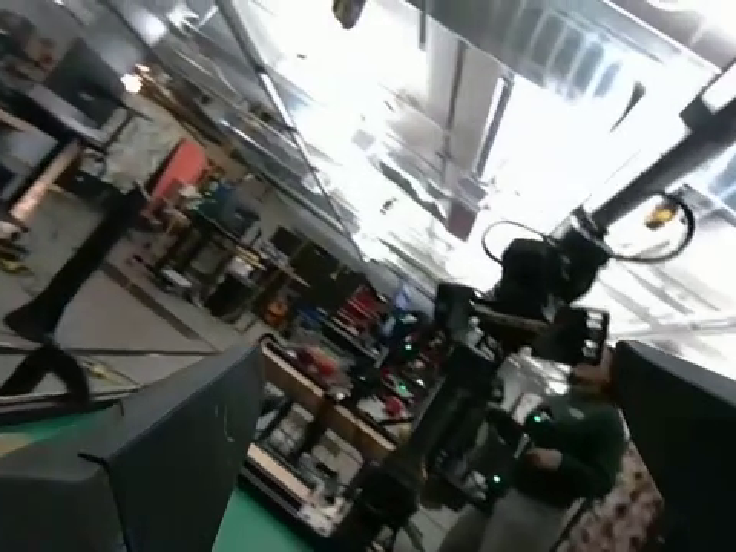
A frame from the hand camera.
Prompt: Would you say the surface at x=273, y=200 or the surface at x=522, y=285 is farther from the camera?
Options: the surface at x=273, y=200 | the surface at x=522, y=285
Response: the surface at x=273, y=200

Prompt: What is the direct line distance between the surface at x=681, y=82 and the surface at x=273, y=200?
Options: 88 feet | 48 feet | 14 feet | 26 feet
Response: 14 feet

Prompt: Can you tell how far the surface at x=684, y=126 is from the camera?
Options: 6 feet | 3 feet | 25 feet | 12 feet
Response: 6 feet

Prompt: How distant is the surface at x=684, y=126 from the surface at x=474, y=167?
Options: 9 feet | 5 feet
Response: 9 feet

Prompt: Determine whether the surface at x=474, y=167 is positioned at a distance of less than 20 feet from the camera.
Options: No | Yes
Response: Yes

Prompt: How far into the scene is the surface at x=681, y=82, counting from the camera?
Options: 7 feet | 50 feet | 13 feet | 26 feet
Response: 7 feet

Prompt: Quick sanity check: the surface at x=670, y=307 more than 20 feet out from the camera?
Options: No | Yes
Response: No

